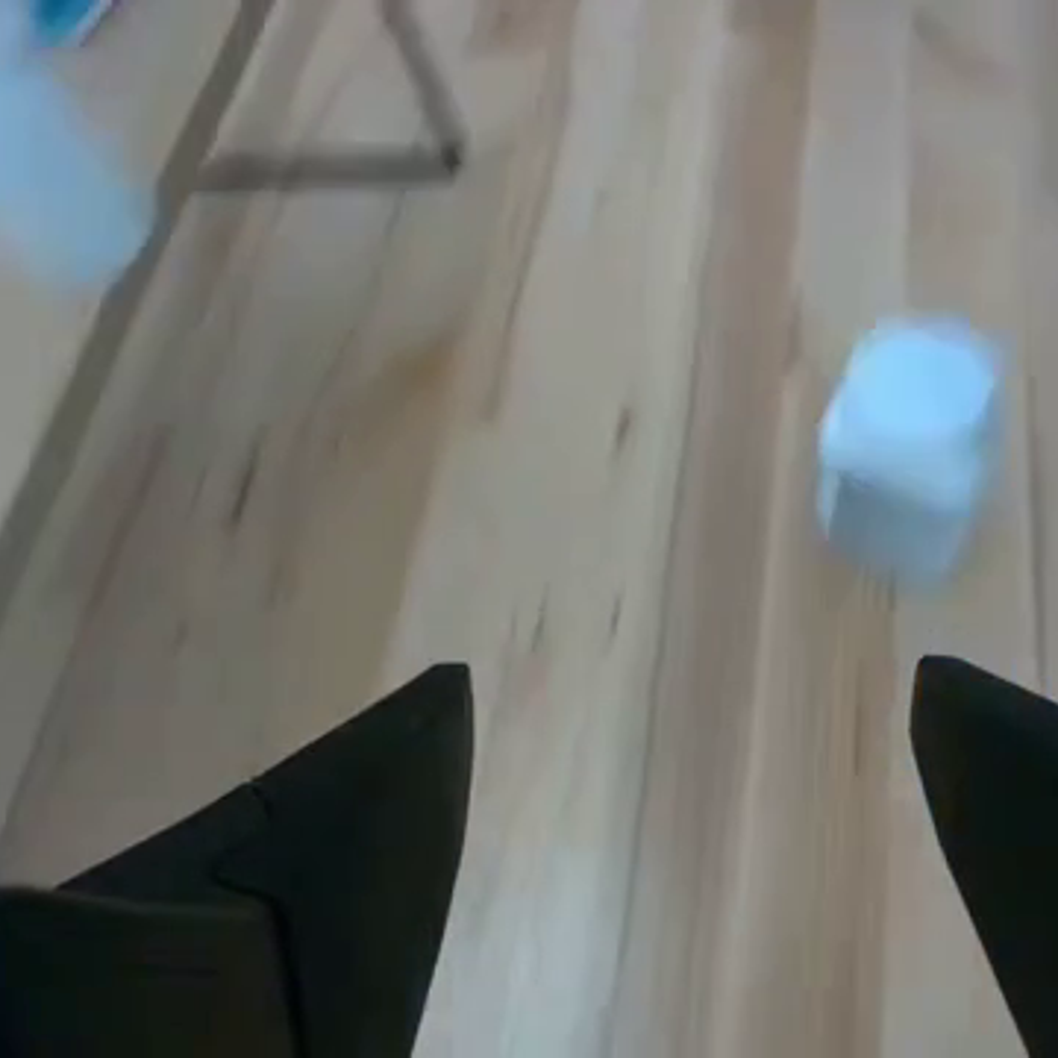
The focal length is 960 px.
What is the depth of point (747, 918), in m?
0.282
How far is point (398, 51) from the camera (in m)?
0.491
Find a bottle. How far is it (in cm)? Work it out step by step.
Pixel: (909, 421)
Edge pixels: (817, 447), (994, 455)
Size in pixels = √((994 − 817)² + (455 − 447)²) = 177 px
Physical size ≈ 4.8 cm
Distance = focal length × physical size / size in pixels = 960 × 4.8 / 177 = 26.0 cm
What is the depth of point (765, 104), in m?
0.426
